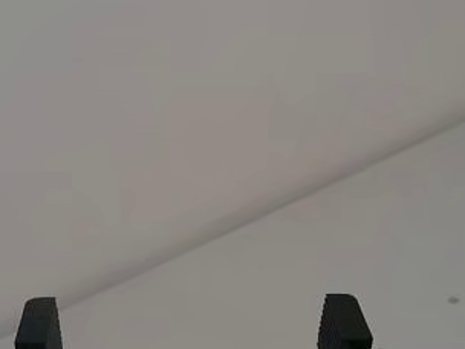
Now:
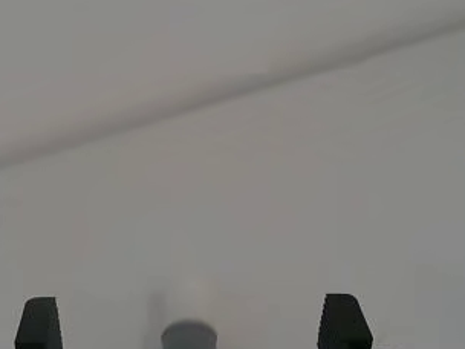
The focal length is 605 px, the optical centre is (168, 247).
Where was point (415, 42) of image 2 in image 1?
[253, 216]
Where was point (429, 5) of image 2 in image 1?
[254, 185]
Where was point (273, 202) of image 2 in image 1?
out of view
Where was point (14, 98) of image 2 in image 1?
out of view
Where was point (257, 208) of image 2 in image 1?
out of view
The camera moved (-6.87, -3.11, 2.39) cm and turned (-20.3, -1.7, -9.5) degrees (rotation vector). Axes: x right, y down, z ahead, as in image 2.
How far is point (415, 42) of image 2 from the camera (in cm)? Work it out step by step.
In image 1: (253, 216)
Lens distortion: small
Without the rotation = (253, 216) rotated by (20.3, 1.7, 9.5) degrees = (302, 6)
Shift in x = 302 - 415 = -113 px
Pixels from centre = 302 - 168 = 134 px
Depth = (focal length * move right - pixels from centre * move ahead) / shift = (605 * (-6.87) - 134 * 2.39) / (-113) = (-4156.35 - 320.26) / (-113) = -4476.61 / (-113) = 39.6 cm
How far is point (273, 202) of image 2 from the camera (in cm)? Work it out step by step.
In image 1: out of view, so can't triangulate
Depth by eye ~ 31.8 cm
